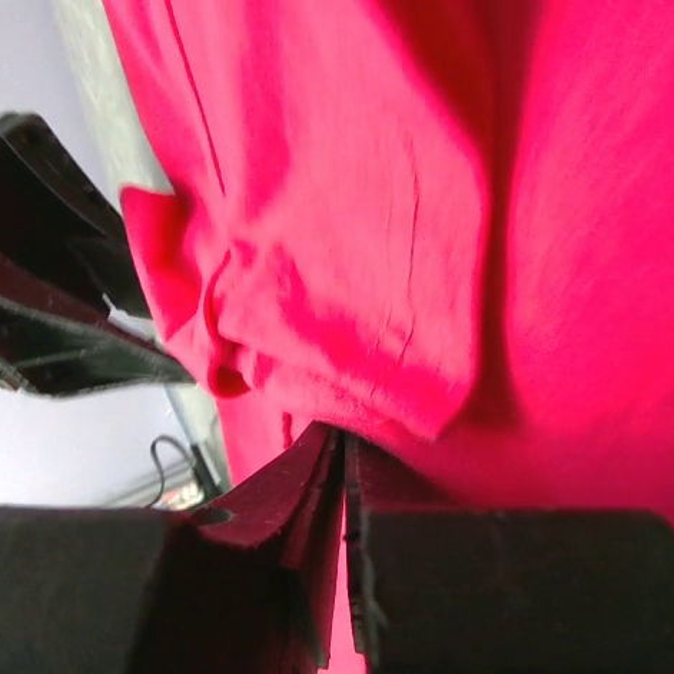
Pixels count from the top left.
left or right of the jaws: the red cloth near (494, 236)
Right

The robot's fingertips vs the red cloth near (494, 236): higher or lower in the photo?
Lower

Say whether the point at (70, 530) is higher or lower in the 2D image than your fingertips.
Lower

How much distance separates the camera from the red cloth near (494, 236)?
About 3.2 inches

